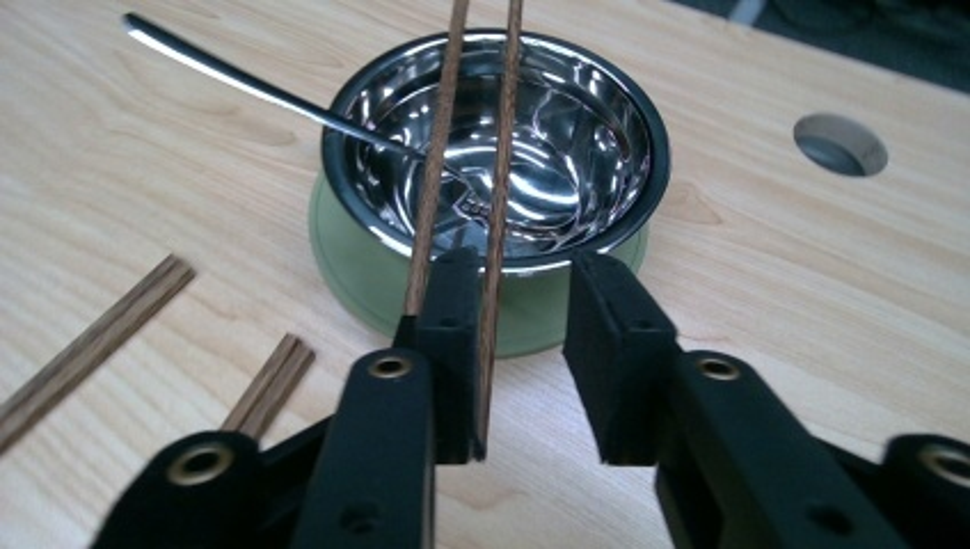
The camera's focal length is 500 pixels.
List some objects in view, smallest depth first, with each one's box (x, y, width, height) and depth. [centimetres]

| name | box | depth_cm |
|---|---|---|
| silver metal spoon | [124, 14, 302, 146] | 16.2 |
| brown wooden chopstick | [222, 334, 91, 105] | 18.9 |
| brown wooden chopstick | [0, 256, 194, 199] | 19.4 |
| green round coaster | [309, 172, 338, 185] | 21.7 |
| shiny metal bowl | [323, 30, 347, 244] | 22.9 |

